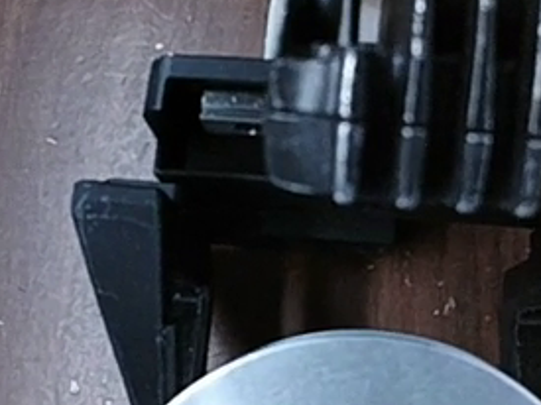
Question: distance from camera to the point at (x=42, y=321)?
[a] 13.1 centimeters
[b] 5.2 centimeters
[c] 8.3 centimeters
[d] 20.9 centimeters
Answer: d

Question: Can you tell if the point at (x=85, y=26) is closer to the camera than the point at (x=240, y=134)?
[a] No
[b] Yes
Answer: a

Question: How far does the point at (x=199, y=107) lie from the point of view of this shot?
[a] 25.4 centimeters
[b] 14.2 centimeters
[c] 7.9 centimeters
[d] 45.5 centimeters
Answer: b

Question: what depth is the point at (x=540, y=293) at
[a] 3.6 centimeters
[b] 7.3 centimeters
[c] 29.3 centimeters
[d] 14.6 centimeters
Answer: d

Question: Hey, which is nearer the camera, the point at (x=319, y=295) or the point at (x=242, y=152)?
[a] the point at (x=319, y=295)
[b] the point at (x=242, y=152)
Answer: b

